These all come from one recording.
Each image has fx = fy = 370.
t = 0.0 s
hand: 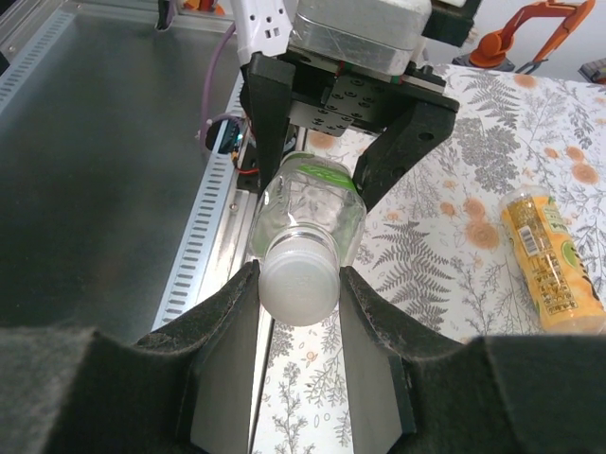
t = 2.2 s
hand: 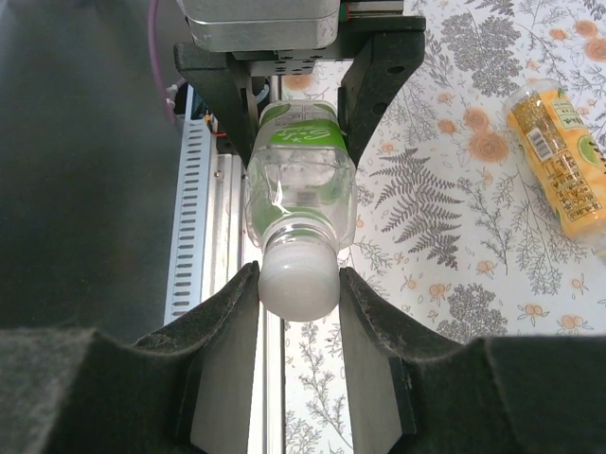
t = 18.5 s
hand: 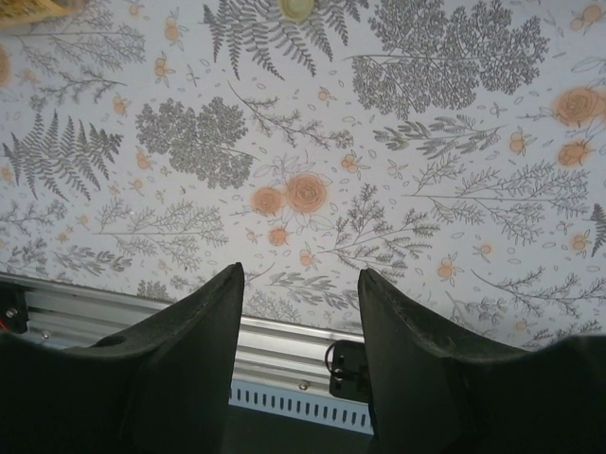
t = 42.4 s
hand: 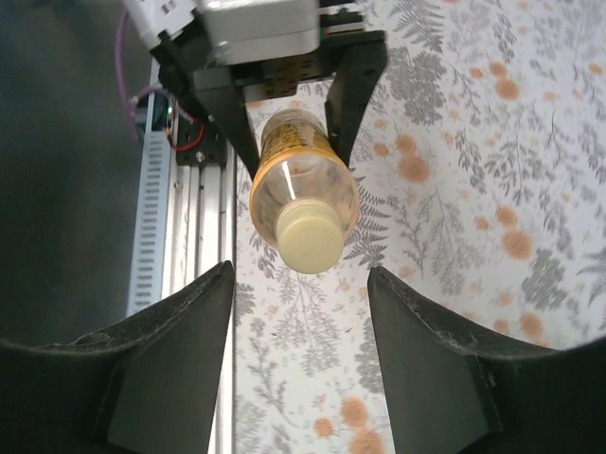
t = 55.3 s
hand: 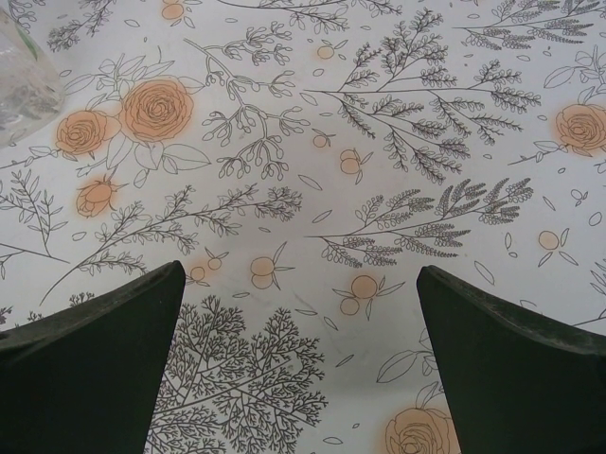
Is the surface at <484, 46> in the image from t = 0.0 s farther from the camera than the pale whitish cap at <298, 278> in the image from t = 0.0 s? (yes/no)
Yes

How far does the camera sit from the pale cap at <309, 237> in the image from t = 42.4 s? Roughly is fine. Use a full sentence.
Relative to the camera, the pale cap at <309, 237> in the image from t = 42.4 s sits at a depth of 16 centimeters.

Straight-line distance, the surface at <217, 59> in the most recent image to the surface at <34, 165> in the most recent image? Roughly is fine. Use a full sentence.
The 3D distance between the surface at <217, 59> in the most recent image and the surface at <34, 165> in the most recent image comes to 11 centimeters.

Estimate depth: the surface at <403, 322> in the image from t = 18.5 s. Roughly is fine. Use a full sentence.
Measured from the camera, the surface at <403, 322> in the image from t = 18.5 s is 9 centimeters away.

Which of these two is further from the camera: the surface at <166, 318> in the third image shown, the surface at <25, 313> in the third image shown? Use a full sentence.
Measured from the camera, the farther of the surface at <166, 318> in the third image shown and the surface at <25, 313> in the third image shown is the surface at <25, 313> in the third image shown.

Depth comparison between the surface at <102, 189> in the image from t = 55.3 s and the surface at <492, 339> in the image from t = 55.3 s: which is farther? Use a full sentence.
Of the two, the surface at <102, 189> in the image from t = 55.3 s and the surface at <492, 339> in the image from t = 55.3 s, the farther is the surface at <102, 189> in the image from t = 55.3 s.

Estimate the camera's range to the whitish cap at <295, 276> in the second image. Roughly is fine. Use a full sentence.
Along the camera's viewing axis, the whitish cap at <295, 276> in the second image is 13 centimeters out.

